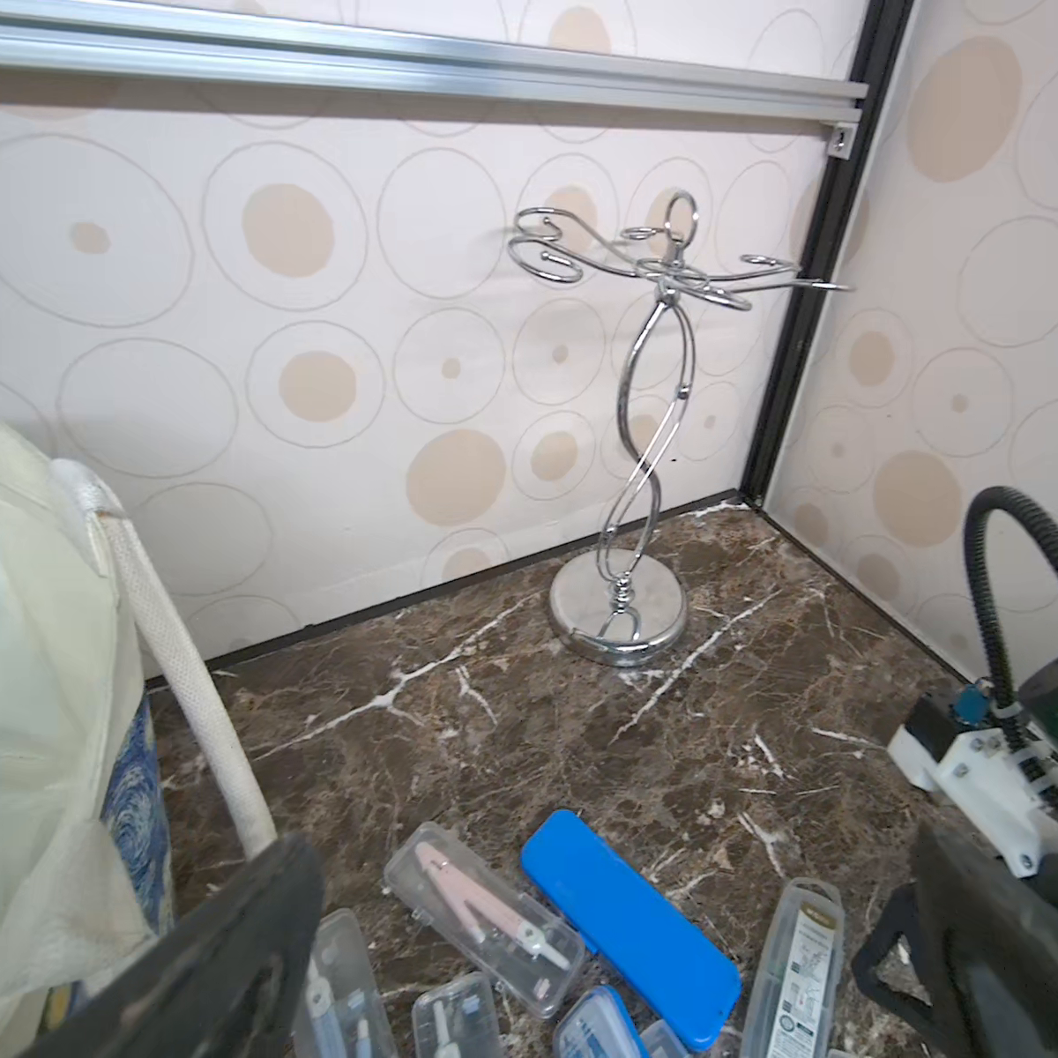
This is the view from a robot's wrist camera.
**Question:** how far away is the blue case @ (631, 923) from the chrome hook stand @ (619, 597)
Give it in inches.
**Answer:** Approximately 10.8in.

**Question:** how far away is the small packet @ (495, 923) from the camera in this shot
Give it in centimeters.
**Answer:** Approximately 38.0cm.

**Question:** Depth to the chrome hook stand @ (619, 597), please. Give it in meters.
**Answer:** Approximately 0.596m.

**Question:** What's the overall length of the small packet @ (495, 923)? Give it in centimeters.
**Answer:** Approximately 13.8cm.

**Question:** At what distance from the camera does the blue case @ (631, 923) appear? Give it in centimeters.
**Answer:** Approximately 38.3cm.

